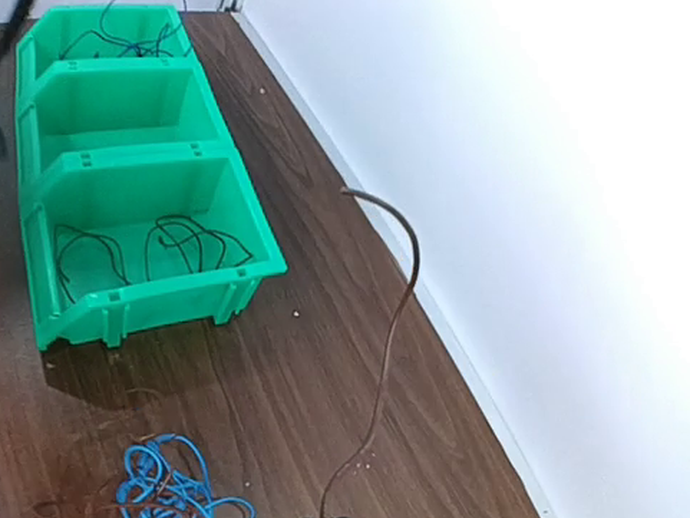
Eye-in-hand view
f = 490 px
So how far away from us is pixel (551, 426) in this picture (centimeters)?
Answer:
42.9 centimeters
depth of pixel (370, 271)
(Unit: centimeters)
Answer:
48.6 centimeters
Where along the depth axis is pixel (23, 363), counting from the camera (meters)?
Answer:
0.292 meters
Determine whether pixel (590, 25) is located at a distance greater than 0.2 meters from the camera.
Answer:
yes
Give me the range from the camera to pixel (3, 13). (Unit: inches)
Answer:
19.1 inches
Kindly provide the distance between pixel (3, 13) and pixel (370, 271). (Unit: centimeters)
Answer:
59.3 centimeters
